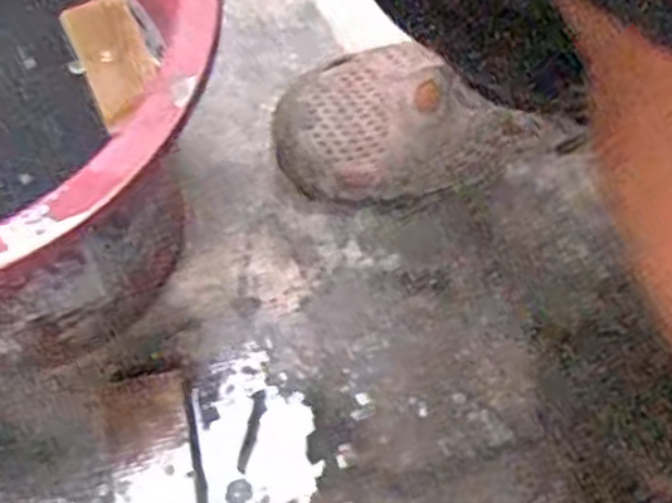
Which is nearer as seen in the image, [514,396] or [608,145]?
[514,396]

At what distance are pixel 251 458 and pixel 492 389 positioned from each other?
0.15 m

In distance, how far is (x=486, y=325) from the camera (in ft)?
1.85

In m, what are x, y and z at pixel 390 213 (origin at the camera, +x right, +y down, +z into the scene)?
(0.035, -0.025, 0.587)

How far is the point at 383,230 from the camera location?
58.6cm

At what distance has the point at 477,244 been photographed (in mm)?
587

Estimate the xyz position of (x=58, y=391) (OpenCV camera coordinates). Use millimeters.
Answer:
(-162, 82, 519)

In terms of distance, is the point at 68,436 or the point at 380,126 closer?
the point at 68,436

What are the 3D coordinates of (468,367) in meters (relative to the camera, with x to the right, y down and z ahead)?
(0.081, 0.071, 0.555)

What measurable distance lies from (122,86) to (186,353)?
0.17 m

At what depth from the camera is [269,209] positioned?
0.59m

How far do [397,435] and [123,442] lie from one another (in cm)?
15.9

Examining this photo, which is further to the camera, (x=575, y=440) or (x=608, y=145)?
(x=608, y=145)

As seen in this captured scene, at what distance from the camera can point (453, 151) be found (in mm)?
570

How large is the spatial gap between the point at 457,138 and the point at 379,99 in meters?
0.06

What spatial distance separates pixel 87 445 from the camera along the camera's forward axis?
0.51 m

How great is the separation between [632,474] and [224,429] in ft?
0.79

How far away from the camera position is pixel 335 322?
0.56 metres

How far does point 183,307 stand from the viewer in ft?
1.83

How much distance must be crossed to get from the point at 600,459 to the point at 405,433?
11.5 cm

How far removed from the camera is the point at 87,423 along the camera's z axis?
515 mm
